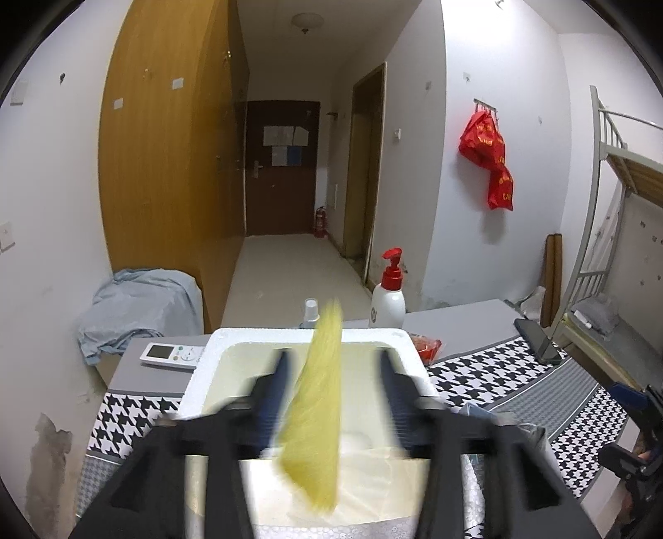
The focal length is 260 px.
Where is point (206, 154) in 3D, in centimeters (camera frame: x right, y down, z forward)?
(-76.1, -80.2, 123.4)

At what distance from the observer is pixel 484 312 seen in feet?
1.849

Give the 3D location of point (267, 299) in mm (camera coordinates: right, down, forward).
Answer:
(-541, 89, 2060)

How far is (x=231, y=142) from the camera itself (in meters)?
2.032

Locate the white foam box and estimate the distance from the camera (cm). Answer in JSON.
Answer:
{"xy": [207, 364], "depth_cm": 17.0}

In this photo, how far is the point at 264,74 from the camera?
256.4cm

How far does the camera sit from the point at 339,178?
2.929m

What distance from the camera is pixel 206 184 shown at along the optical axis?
1.314 m

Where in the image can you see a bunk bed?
[613,232]

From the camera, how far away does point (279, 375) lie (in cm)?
9.7

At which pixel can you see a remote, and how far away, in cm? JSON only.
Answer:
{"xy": [172, 355], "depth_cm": 35.7}

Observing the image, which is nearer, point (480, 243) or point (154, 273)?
point (154, 273)

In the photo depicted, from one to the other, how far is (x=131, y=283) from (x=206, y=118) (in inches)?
39.77

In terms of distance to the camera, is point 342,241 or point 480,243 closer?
point 480,243

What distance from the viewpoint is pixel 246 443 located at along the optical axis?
0.210ft

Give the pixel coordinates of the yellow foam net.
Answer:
(317,411)

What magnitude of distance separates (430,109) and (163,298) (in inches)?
67.42

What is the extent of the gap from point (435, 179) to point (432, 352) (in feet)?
3.817

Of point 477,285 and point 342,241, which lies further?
point 342,241

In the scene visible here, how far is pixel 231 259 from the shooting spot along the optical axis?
91.99 inches

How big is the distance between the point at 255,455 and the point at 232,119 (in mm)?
2666
